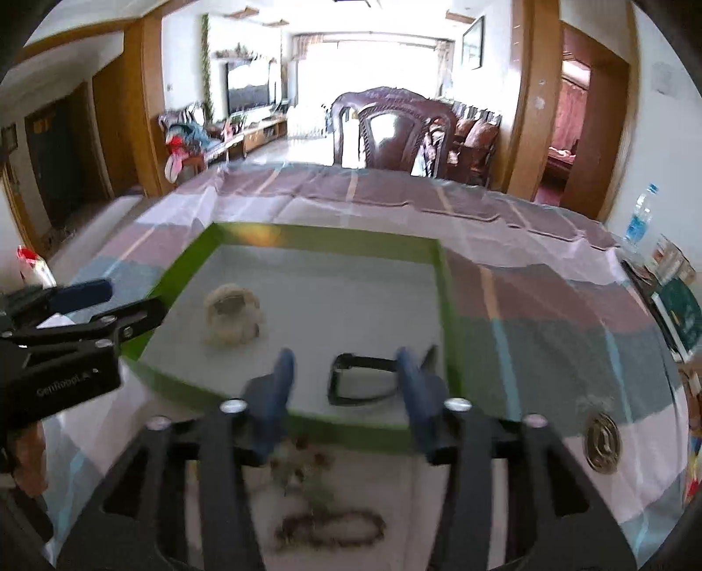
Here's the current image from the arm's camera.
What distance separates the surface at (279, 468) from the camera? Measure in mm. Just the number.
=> 172
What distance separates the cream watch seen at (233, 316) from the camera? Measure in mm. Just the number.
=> 273
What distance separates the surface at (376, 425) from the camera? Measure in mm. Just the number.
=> 135
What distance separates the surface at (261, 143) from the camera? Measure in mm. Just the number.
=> 3662
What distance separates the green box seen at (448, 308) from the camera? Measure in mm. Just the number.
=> 215
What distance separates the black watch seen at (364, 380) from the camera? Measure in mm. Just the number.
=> 231
